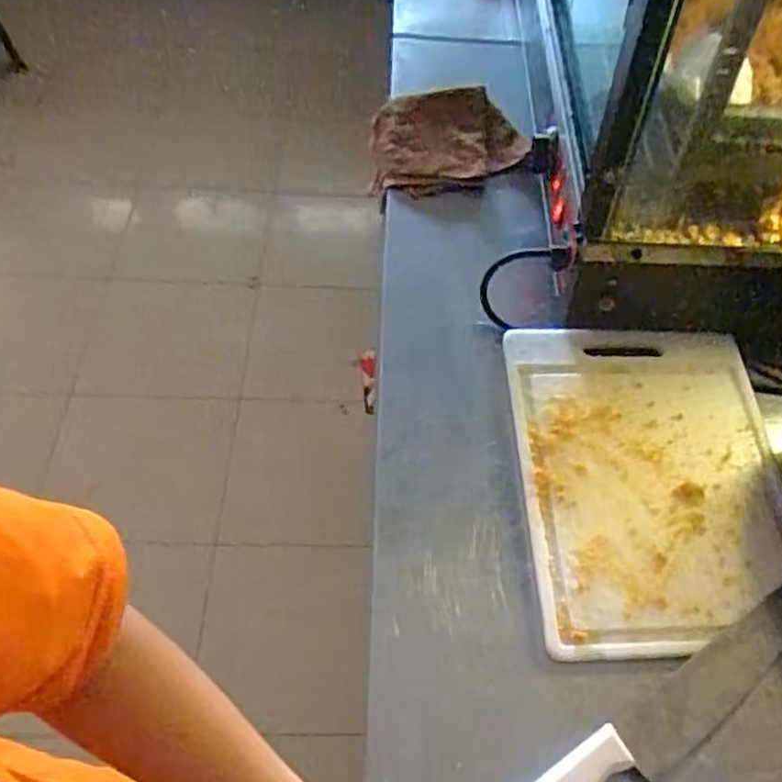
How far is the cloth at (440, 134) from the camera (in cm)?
91.7
